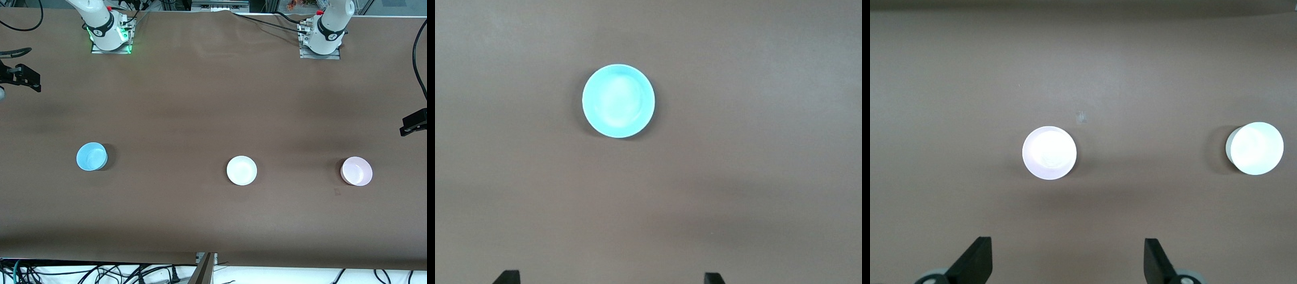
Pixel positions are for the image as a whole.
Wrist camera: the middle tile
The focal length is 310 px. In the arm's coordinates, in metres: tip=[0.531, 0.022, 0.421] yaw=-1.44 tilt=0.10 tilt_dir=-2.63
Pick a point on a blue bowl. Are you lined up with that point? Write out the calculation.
Blue bowl: pixel (618, 100)
Where the gripper would land: (619, 150)
Error right in the picture ~ 0.001 m
Error up in the picture ~ 0.092 m
Picture right, in the arm's axes = (cos(yaw), sin(yaw)) = (cos(-1.44), sin(-1.44)) = (0.130, -0.991)
Picture up, in the arm's axes = (-sin(yaw), cos(yaw)) = (0.991, 0.130)
Move = error right * picture right + error up * picture up = 0.001 * (0.130, -0.991) + 0.092 * (0.991, 0.130) = (0.091, 0.011) m
Goal = tip + move = (0.531, 0.022) + (0.091, 0.011) = (0.622, 0.033) m
Distance to move = sqrt(0.091**2 + 0.011**2) = 0.092 m
Lined up (within 0.02 m)? 0.092 >= 0.02, so no
